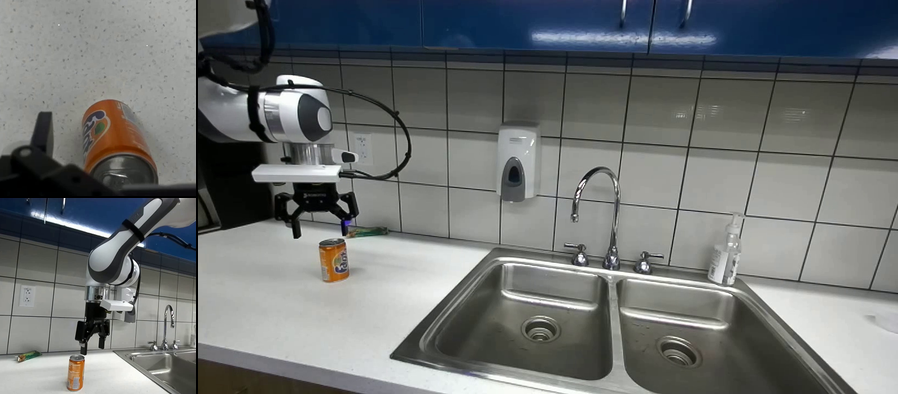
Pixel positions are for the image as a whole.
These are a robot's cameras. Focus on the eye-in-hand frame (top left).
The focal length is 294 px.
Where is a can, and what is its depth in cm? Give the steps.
Location: (116, 132)
Endpoints: (83, 147), (145, 140)
Size in the image = √((145 − 83)² + (147 − 140)²) = 62 px
Actual size ≈ 5.2 cm
Distance from the camera = focal length × actual size / size in the image = 294 × 5.2 / 62 = 24.7 cm
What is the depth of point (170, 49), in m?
0.292
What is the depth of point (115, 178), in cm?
21.5
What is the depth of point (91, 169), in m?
0.217
